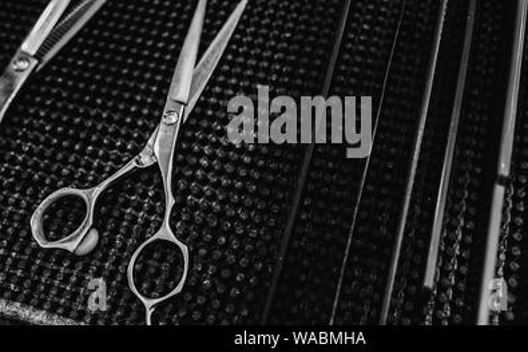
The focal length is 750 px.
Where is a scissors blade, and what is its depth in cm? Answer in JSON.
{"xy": [213, 58], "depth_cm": 36.4}
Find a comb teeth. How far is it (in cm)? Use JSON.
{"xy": [79, 16], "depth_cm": 37.7}
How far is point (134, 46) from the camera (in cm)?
37.8
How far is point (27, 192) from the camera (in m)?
0.34
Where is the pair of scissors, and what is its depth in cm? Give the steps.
Position in the image: (151, 155)
Edges: (82, 254), (242, 0)
Apparent span = √((242 − 82)² + (254 − 0)²) = 300 px
Real span ≈ 13.8 cm
Distance from the camera = focal length × real span / apparent span = 750 × 13.8 / 300 = 34.5 cm
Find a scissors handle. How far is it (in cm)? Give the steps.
Position in the image: (84, 228)
Edges: (42, 246), (139, 158)
Apparent span = √((139 − 42)² + (246 − 158)²) = 131 px
Real span ≈ 5.7 cm
Distance from the camera = focal length × real span / apparent span = 750 × 5.7 / 131 = 32.6 cm
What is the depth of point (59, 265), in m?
0.33
